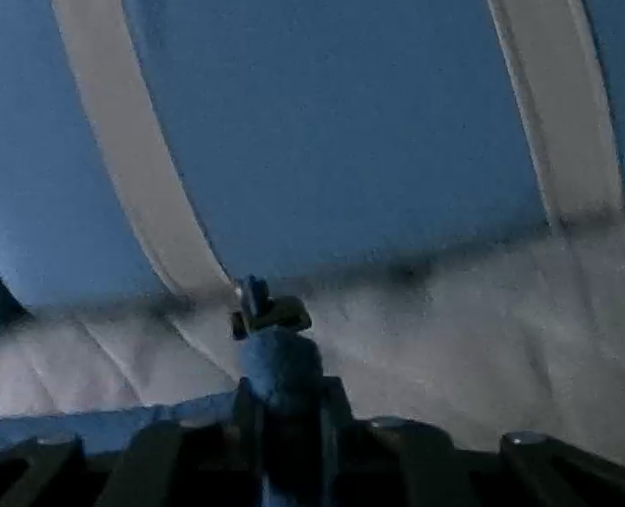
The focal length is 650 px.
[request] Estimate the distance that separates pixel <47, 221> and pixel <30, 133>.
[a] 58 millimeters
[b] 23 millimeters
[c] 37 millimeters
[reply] a
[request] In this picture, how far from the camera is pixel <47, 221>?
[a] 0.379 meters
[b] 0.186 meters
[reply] a
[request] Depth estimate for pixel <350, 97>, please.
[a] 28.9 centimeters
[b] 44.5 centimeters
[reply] a
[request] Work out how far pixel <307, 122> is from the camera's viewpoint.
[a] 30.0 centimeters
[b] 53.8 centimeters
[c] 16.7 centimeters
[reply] a
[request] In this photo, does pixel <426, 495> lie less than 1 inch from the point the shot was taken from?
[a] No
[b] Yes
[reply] a
